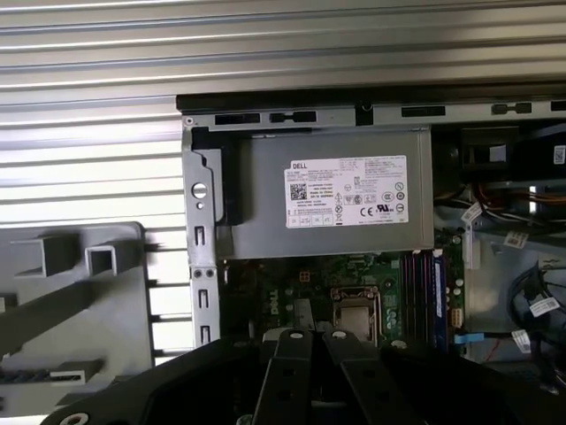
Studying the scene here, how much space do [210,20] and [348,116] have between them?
9.54 inches

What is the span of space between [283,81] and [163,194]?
17.5cm

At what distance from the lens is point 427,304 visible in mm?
361

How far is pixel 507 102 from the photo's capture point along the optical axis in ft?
0.69

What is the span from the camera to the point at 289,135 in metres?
0.22

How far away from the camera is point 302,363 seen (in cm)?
9.9

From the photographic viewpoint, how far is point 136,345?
1.247 ft

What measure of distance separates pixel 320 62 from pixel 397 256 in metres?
0.22

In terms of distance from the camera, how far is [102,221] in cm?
37.7

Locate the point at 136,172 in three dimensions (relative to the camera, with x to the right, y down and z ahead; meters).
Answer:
(-0.158, -0.048, 0.374)

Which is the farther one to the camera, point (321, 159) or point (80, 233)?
point (80, 233)

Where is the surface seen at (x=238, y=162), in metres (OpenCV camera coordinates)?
(-0.029, -0.034, 0.220)

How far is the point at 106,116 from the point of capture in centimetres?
37.1

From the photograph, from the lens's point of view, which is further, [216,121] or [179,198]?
[179,198]

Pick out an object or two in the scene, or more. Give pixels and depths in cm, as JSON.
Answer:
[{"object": "dark stick", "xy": [439, 301], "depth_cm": 34.6}, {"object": "processor socket", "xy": [358, 310], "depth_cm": 36.7}]

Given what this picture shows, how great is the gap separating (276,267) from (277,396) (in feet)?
0.94

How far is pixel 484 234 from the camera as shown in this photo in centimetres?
33.8
